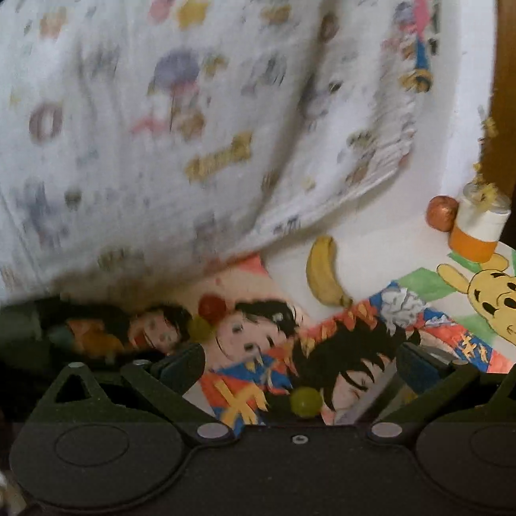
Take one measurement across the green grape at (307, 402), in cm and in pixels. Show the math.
True size ≈ 2.8 cm
Edge pixels: (289, 402), (323, 402)
Size in pixels = 323 - 289 = 34 px
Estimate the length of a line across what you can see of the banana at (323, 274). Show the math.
True size ≈ 3.6 cm
Edge pixels: (306, 279), (336, 271)
Size in pixels = sqrt((336 - 306)^2 + (279 - 271)^2) = 31 px
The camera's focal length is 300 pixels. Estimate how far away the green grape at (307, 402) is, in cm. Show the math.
Distance from the camera = focal length * true size / size in pixels = 300 * 2.8 / 34 = 24.7 cm
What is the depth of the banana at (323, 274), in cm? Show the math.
Distance from the camera = focal length * true size / size in pixels = 300 * 3.6 / 31 = 34.8 cm
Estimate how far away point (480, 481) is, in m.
0.04
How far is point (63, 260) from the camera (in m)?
0.22
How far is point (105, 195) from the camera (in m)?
0.22
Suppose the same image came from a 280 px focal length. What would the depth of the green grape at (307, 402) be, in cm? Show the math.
Distance from the camera = focal length * true size / size in pixels = 280 * 2.8 / 34 = 23.1 cm
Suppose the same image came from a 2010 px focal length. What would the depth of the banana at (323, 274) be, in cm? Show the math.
Distance from the camera = focal length * true size / size in pixels = 2010 * 3.6 / 31 = 233.4 cm
